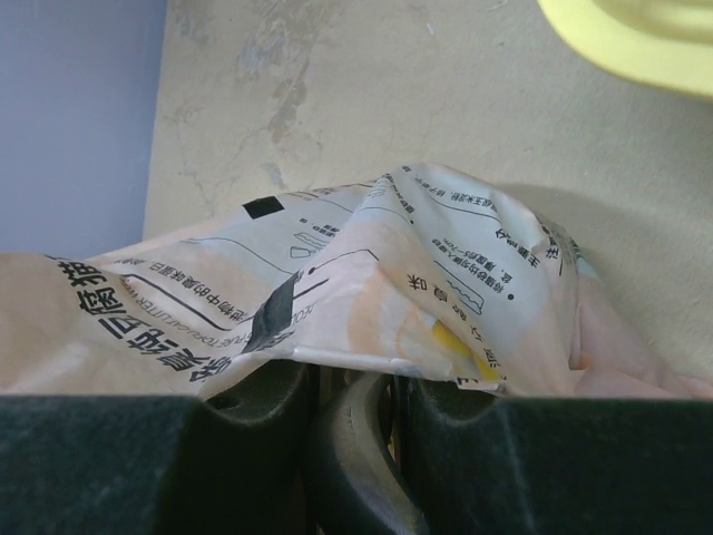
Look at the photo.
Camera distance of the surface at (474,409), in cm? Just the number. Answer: 6.9
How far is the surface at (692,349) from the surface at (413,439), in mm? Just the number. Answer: 167
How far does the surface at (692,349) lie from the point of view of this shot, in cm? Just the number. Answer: 18.4
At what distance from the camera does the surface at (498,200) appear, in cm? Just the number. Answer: 18.3
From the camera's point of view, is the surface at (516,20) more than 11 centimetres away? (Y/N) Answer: Y
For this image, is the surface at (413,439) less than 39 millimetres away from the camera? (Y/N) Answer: N
